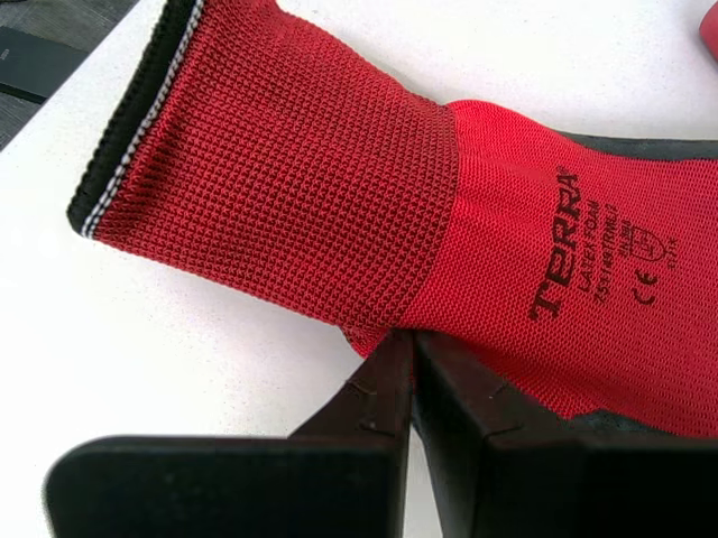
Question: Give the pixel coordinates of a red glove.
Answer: (x=471, y=235)

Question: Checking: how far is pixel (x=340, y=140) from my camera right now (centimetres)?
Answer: 10.7 centimeters.

